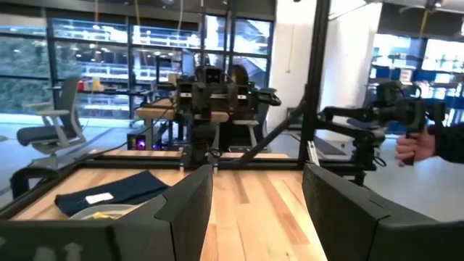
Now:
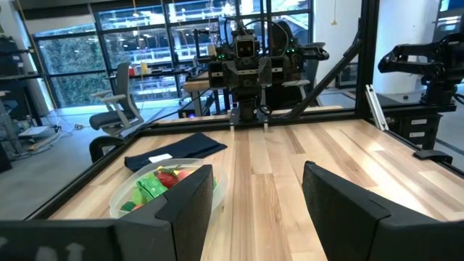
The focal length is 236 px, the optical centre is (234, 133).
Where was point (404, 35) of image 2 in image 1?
[343, 92]
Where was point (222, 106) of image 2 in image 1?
[175, 133]
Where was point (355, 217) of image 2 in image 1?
on the gripper
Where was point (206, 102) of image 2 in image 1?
[160, 129]
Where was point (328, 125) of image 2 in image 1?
[273, 175]
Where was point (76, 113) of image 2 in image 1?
[1, 121]
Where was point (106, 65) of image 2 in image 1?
[52, 73]
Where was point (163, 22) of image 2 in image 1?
[125, 40]
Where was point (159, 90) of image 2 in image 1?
[109, 106]
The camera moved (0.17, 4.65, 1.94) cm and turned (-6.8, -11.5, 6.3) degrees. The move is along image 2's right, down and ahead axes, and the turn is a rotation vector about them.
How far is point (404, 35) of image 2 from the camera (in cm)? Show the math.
In image 1: (343, 92)
Lens distortion: small
With the camera's turn undone = (343, 92) rotated by (6.8, 11.5, -6.3) degrees = (404, 38)
Disparity in y = 38 - 35 = 3 px, too small to triangulate
Estimated depth ≈ 361.6 cm
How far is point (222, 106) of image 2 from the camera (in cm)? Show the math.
In image 1: (175, 133)
Lens distortion: small
With the camera's turn undone = (175, 133) rotated by (6.8, 11.5, -6.3) degrees = (222, 109)
Disparity in y = 109 - 106 = 3 px, too small to triangulate
Estimated depth ≈ 316.8 cm
